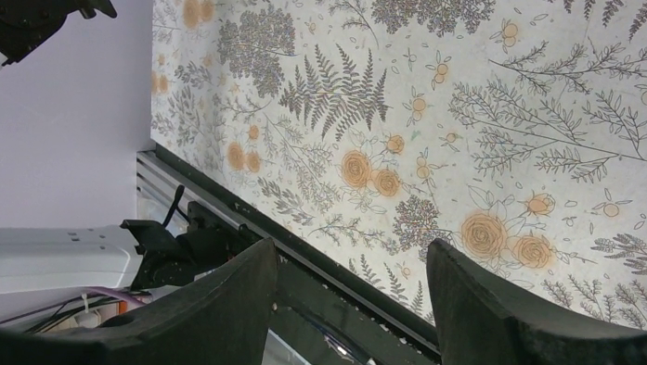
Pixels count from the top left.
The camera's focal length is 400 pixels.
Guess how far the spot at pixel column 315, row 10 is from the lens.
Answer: 17 inches
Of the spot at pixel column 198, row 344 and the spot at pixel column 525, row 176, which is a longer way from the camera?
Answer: the spot at pixel column 525, row 176
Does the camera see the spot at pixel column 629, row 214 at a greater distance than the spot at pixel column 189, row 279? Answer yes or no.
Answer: no
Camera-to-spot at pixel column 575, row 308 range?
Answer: 11 inches
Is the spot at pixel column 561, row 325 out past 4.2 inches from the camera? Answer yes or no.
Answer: no
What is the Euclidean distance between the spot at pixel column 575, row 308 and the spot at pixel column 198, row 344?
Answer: 12 inches
